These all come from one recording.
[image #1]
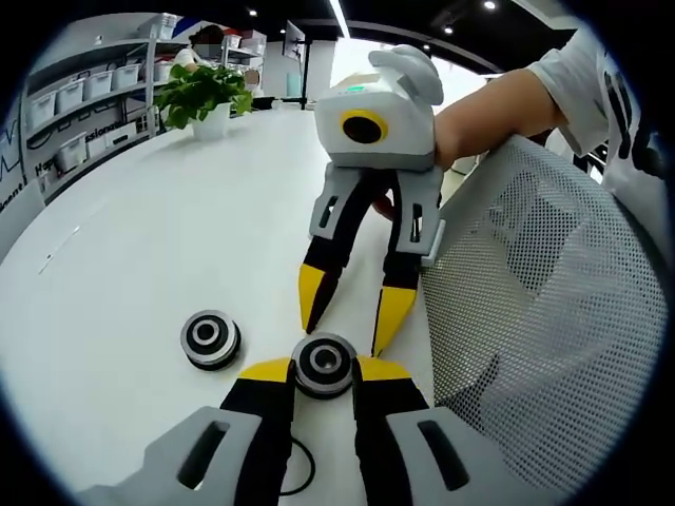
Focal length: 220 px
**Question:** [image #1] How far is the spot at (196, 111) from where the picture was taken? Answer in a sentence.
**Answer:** The estimated depth of the spot at (196, 111) from the camera is 51.1 centimetres.

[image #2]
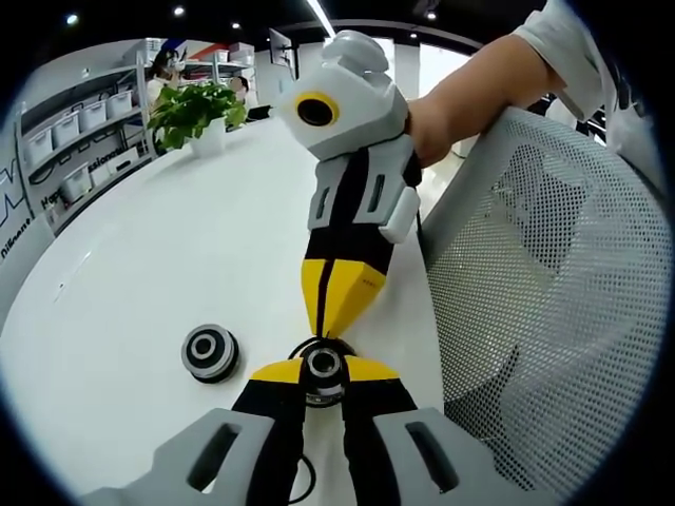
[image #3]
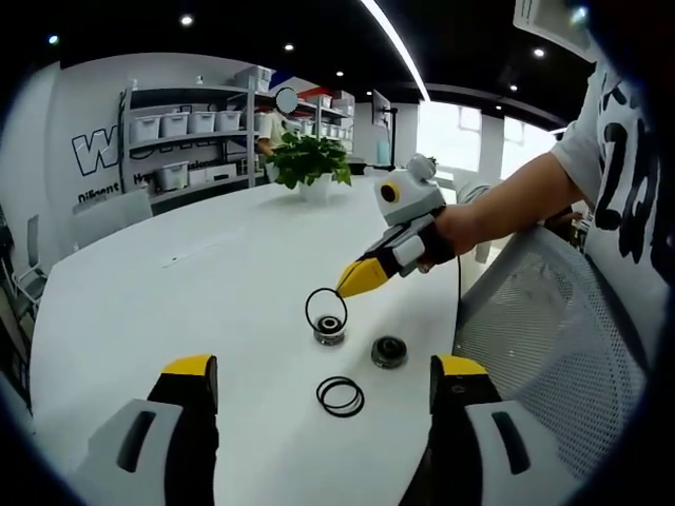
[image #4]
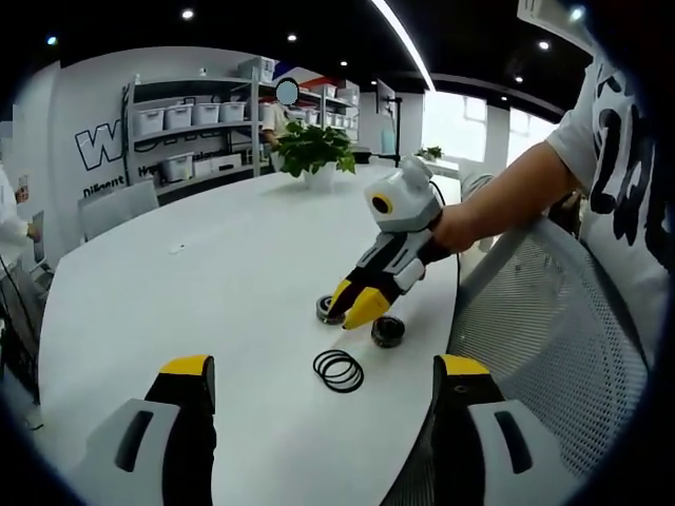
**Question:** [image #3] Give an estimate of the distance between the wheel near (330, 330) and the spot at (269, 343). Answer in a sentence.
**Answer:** A string stretched from the wheel near (330, 330) to the spot at (269, 343) would measure 8.2 centimetres.

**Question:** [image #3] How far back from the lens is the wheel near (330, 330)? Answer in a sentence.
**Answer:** From the lens, the wheel near (330, 330) is about 26.9 centimetres away.

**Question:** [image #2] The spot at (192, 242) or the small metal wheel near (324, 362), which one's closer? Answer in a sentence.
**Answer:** Between the small metal wheel near (324, 362) and the spot at (192, 242), the lens is nearest to the small metal wheel near (324, 362).

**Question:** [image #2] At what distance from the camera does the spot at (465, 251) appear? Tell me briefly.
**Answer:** The spot at (465, 251) is at a depth of 20.0 centimetres.

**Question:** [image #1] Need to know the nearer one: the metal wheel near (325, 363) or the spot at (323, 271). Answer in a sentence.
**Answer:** For the metal wheel near (325, 363) versus the spot at (323, 271), closer to the camera is the metal wheel near (325, 363).

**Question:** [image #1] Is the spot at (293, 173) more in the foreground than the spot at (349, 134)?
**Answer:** nope

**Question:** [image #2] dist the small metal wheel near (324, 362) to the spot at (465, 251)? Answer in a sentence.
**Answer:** Measured in 3D, the distance from the small metal wheel near (324, 362) to the spot at (465, 251) is 17.5 centimetres.

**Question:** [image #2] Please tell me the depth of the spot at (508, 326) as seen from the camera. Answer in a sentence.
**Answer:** From the lens, the spot at (508, 326) is about 12.7 centimetres away.

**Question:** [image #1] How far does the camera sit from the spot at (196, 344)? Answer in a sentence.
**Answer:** The spot at (196, 344) lies at roughly 11.9 centimetres from the camera.

